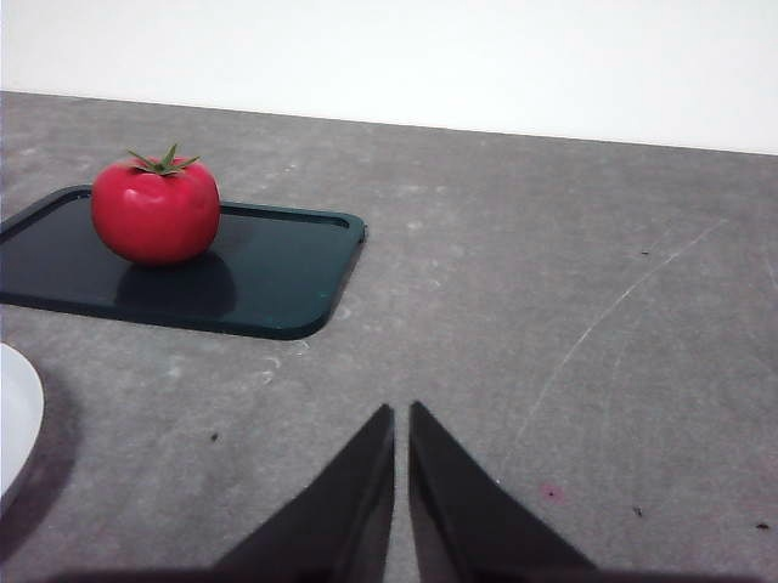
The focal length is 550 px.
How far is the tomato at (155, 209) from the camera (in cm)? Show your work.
Actual span ≈ 7.1 cm
Endpoints: (148, 158), (163, 264)
Span in the image = √((163 - 148)² + (264 - 158)²) = 107 px
Depth = focal length · actual span / span in the image = 550 · 7.1 / 107 = 36.5 cm
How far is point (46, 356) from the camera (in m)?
0.306
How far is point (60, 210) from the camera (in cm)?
44.8
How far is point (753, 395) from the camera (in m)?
0.301
